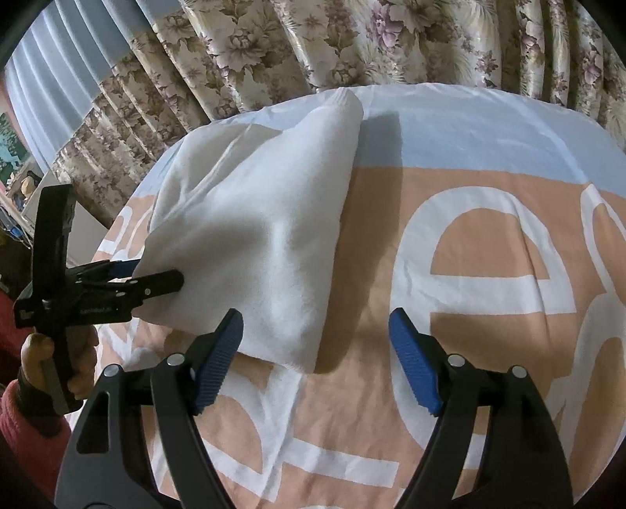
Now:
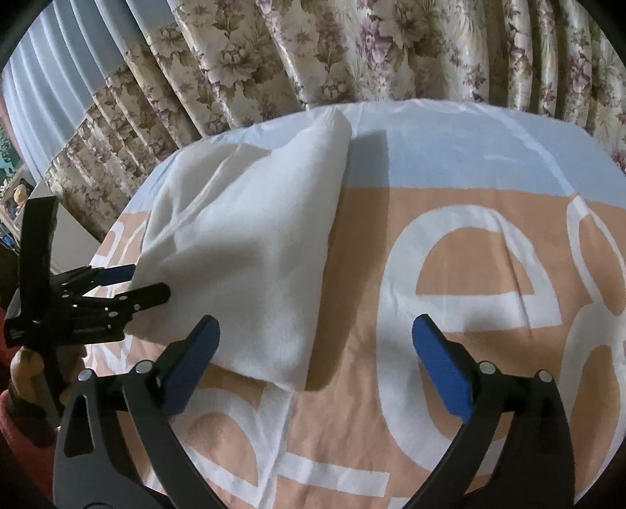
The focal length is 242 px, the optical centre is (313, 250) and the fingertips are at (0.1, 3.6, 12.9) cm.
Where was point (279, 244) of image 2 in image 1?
[291, 221]
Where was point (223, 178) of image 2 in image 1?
[233, 157]
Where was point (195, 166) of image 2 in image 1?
[204, 146]
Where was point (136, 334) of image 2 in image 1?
[142, 316]
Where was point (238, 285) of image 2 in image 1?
[247, 263]
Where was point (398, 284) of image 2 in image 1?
[412, 264]
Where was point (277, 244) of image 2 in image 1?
[288, 220]
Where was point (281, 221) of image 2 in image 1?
[292, 198]
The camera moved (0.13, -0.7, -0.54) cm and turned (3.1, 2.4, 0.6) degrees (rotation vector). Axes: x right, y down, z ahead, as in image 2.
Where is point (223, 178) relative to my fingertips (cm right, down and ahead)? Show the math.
Match in image 1: (233, 157)
Lens distortion: small
With the camera's turn undone = (233, 157) rotated by (-3.1, -2.4, -0.6) degrees = (222, 171)
Parallax in y = 171 − 178 = -7 px, too small to triangulate
Depth by eye ≈ 24.5 cm
Right of the camera ≈ -9.9 cm
Down from the camera ≈ -8.0 cm
From the fingertips = (right, down, depth) − fingertips = (-9.9, -8.0, 24.5) − (0.1, 3.6, 12.9) = (-10.0, -11.6, 11.6) cm
Between the fingers? no
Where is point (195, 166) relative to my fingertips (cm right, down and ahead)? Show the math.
Match in image 1: (204, 146)
Lens distortion: too large to triangulate
Depth by eye ≈ 24.0 cm
Right of the camera ≈ -13.4 cm
Down from the camera ≈ -9.6 cm
From the fingertips = (right, down, depth) − fingertips = (-13.4, -9.6, 24.0) − (0.1, 3.6, 12.9) = (-13.5, -13.2, 11.1) cm
Between the fingers? no
